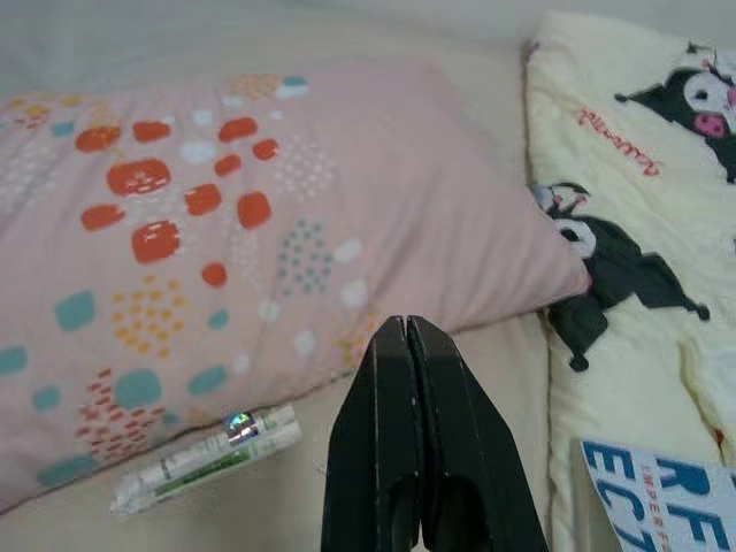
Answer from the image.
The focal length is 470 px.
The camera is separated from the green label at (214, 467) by 38.0 cm.
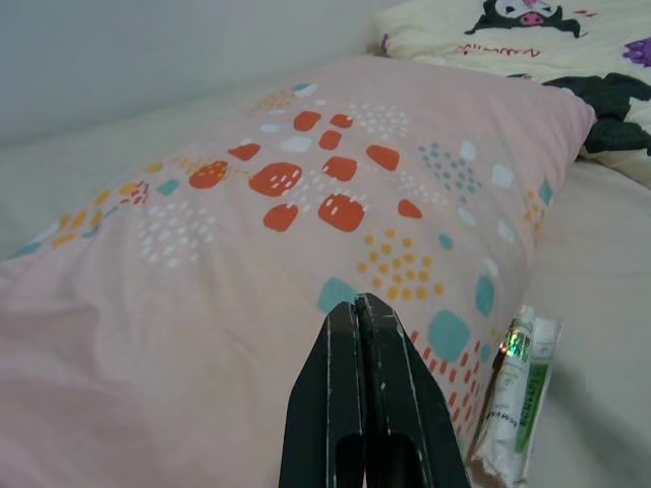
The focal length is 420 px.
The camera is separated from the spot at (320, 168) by 33.4 cm.
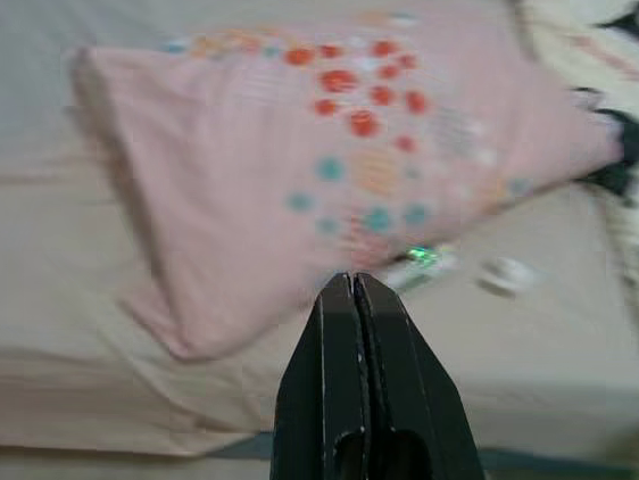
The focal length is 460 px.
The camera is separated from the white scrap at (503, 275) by 56.9 cm.
